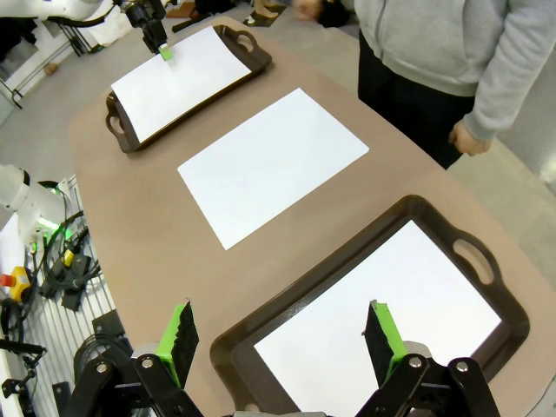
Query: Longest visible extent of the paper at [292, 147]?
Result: 29.4 centimeters
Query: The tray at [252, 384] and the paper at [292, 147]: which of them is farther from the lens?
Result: The paper
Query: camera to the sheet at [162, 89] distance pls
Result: 70.8 centimeters
